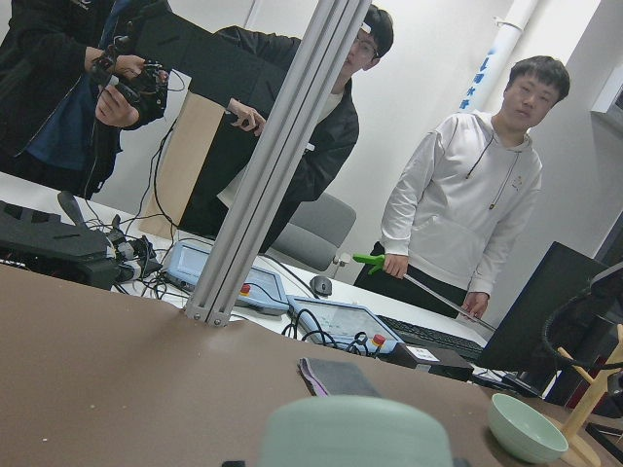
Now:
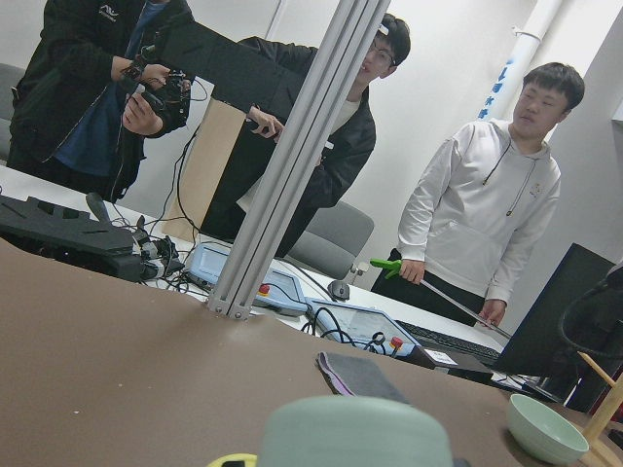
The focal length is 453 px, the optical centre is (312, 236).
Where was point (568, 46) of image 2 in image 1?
[549, 36]
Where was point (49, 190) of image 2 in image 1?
[18, 189]
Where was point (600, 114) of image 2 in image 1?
[578, 105]
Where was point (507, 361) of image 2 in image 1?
[489, 356]
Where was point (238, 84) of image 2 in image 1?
[215, 77]
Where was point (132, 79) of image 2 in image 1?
[105, 70]
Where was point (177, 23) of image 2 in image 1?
[151, 14]
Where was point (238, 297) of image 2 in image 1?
[217, 303]
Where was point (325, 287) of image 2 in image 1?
[307, 283]
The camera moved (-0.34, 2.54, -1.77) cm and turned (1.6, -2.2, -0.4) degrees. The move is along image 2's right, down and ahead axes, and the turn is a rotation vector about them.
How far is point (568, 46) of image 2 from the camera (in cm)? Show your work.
Match in image 1: (549, 36)
Lens distortion: small
Corrected for the turn = (549, 36) rotated by (-1.6, 2.2, 0.4) degrees = (570, 49)
Shift in y = 49 - 46 = 3 px, too small to triangulate
Depth ≈ 233.7 cm
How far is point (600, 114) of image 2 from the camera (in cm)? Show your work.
Match in image 1: (578, 105)
Lens distortion: small
Corrected for the turn = (578, 105) rotated by (-1.6, 2.2, 0.4) degrees = (601, 118)
Shift in y = 118 - 114 = 4 px, too small to triangulate
Depth ≈ 231.6 cm
